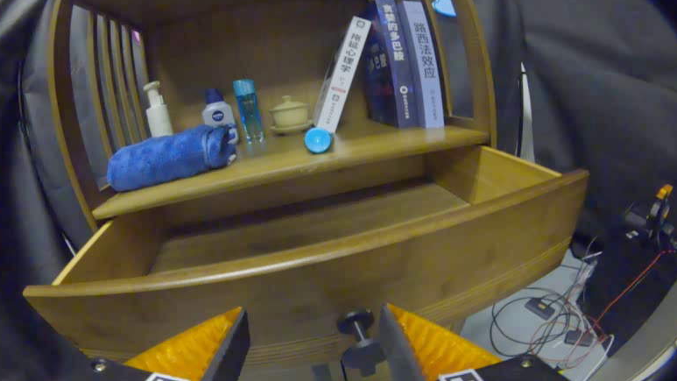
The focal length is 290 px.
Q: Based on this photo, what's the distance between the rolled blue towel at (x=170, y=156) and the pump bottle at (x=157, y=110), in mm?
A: 221 mm
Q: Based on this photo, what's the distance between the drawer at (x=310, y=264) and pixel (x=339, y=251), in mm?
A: 18 mm
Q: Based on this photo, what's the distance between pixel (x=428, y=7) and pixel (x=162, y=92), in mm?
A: 556 mm
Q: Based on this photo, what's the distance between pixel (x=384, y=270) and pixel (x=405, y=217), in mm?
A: 236 mm
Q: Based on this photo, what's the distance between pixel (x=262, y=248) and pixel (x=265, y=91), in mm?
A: 398 mm
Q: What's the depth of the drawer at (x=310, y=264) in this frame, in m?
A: 0.156 m
